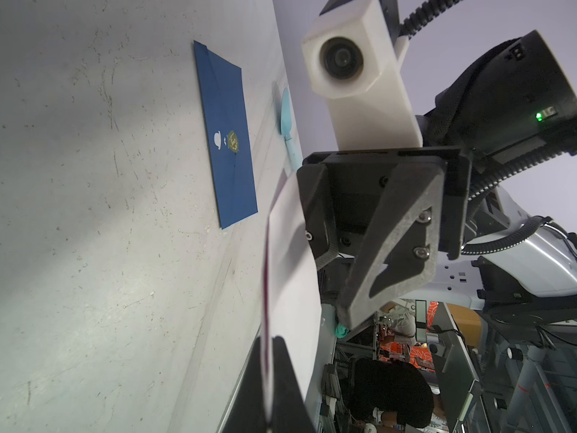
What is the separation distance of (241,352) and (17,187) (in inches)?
12.98

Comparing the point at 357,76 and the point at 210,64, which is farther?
the point at 210,64

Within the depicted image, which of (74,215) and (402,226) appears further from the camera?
(74,215)

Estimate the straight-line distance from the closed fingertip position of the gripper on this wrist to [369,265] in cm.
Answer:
5.2

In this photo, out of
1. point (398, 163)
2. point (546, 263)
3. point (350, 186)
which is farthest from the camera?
point (546, 263)

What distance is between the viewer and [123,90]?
20.4 cm

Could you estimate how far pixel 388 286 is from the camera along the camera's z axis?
0.13 m

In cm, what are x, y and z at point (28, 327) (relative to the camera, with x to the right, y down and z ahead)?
(-16.7, 6.7, 14.4)

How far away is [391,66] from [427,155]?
5.3cm

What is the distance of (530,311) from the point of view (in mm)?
341

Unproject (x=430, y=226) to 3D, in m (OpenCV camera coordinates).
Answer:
(0.076, 0.005, 0.137)

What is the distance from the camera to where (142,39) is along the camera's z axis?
222 mm

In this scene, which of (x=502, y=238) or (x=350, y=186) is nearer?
(x=350, y=186)

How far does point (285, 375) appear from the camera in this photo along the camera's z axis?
7.4cm

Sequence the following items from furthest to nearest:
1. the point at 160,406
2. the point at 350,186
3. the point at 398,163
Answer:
1. the point at 160,406
2. the point at 350,186
3. the point at 398,163

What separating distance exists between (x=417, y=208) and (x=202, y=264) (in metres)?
0.25

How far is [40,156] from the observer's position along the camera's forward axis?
5.90 inches

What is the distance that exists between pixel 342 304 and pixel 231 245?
0.887ft

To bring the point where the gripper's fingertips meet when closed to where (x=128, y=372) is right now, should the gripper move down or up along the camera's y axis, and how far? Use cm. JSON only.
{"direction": "down", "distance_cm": 7.8}

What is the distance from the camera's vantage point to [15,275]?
0.454 feet

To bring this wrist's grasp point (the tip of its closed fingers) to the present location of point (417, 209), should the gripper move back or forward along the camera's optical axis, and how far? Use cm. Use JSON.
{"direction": "forward", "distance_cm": 2.5}

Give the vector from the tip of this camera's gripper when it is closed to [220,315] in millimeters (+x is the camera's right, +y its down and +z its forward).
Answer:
(-87, 76, 230)

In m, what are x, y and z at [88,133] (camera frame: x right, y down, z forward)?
(-0.156, -0.060, 0.177)

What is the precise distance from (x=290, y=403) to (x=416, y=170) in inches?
4.46

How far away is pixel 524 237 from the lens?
0.849 ft

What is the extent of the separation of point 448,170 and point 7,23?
0.28 meters

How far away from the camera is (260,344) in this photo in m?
0.09
